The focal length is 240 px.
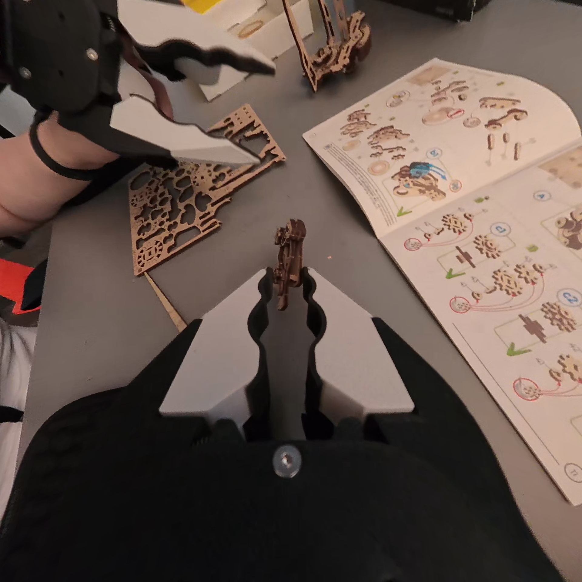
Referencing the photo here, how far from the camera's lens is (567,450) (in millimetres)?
105

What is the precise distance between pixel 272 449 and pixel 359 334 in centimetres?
4.9

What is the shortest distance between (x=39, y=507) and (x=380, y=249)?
0.273 metres

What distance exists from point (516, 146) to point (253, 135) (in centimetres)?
23.0

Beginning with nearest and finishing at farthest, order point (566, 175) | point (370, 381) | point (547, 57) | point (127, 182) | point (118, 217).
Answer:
point (370, 381) < point (566, 175) < point (547, 57) < point (118, 217) < point (127, 182)

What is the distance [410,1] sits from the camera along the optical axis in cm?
27.1

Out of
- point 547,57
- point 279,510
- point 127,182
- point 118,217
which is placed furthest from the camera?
point 127,182

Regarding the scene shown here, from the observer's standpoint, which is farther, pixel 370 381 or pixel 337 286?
pixel 337 286

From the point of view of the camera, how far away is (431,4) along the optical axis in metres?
0.252

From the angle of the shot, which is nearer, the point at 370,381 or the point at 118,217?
the point at 370,381

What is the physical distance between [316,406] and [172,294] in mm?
183

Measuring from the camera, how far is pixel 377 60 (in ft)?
0.848

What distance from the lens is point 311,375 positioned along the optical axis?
7.4 cm

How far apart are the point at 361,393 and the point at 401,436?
1.3 cm

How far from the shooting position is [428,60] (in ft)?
0.766

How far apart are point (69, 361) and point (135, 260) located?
0.107 metres

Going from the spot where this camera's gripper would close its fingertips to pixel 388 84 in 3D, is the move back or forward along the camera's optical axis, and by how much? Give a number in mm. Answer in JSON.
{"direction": "forward", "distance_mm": 85}

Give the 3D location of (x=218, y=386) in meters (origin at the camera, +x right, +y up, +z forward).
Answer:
(-0.021, -0.027, 0.069)

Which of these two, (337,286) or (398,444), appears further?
(337,286)

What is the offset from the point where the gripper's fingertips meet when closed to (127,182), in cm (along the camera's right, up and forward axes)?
(-21.3, 13.0, 16.8)

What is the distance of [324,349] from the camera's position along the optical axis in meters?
0.082

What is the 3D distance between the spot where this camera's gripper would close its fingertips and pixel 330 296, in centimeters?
5.3

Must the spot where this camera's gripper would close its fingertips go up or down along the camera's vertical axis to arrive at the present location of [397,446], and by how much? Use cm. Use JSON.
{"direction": "down", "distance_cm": 4.9}

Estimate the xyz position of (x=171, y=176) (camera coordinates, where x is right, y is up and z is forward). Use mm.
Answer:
(-141, 135, 287)

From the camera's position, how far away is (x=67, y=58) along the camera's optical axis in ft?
0.505

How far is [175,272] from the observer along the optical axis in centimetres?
22.5

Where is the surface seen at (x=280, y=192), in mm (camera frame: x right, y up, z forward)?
(-10, 91, 226)
